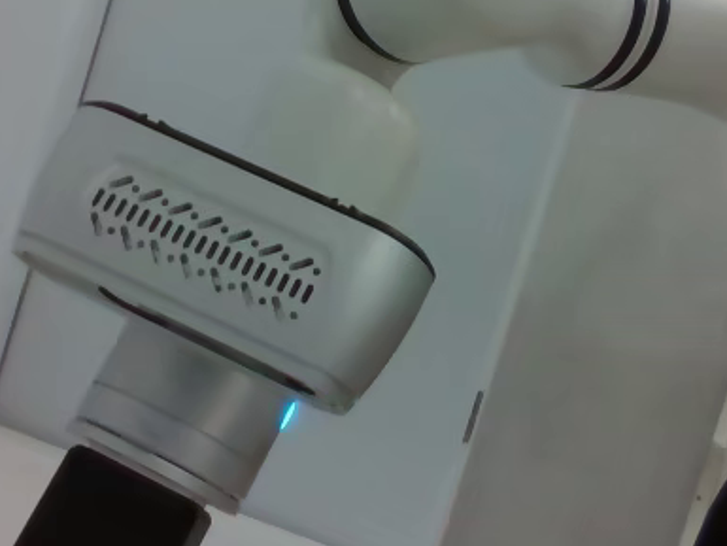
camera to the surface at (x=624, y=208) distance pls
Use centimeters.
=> 198 centimeters
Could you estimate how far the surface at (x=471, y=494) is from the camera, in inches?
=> 80 inches
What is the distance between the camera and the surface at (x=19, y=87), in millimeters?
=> 884 millimeters
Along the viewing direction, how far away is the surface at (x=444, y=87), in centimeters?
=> 93 centimeters
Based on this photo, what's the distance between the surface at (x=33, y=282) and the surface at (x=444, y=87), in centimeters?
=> 39 centimeters
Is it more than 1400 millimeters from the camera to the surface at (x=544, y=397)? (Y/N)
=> Y
